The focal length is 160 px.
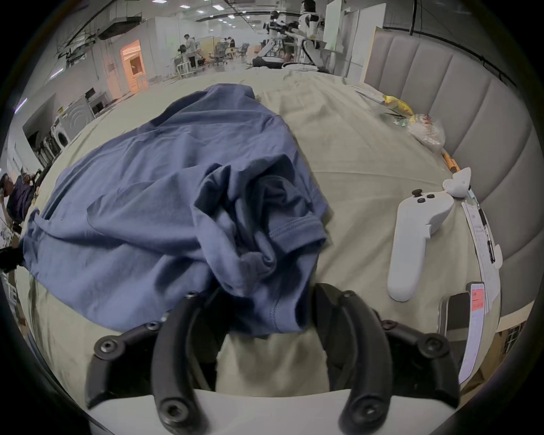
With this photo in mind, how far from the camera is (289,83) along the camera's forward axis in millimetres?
361

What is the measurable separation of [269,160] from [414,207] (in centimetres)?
14.6

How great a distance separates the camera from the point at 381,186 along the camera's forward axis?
0.157 m

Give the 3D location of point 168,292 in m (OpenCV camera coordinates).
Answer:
(-0.071, 0.051, 0.087)

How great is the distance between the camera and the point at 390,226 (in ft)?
0.432

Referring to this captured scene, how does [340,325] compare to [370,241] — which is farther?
[370,241]

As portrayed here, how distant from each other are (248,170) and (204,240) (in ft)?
0.180

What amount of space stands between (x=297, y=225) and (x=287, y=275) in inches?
1.42

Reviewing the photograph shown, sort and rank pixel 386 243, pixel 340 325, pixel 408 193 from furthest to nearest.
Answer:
pixel 408 193 → pixel 386 243 → pixel 340 325

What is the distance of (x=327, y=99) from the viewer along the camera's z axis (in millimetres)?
289

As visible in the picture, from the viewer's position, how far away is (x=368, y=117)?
0.255 m

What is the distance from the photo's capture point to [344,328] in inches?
2.49

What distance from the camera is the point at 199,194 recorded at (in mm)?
97

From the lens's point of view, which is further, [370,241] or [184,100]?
[184,100]

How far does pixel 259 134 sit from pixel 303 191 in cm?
11.0

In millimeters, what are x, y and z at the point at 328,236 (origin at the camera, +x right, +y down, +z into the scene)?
(45, 15, 125)

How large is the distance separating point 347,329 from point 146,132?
0.344 m

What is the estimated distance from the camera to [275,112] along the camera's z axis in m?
0.232

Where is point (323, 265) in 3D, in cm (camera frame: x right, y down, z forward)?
(3.9, 3.6, 11.4)

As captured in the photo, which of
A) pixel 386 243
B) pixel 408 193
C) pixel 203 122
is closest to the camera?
pixel 386 243

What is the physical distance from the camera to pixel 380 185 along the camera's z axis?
15.8 cm

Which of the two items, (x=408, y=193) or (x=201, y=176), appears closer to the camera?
(x=201, y=176)

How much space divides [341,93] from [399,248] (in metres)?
0.445
